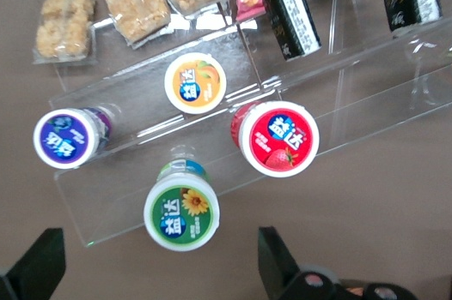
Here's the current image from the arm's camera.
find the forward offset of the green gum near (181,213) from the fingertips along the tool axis Close to 0.08 metres.
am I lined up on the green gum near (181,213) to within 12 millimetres no
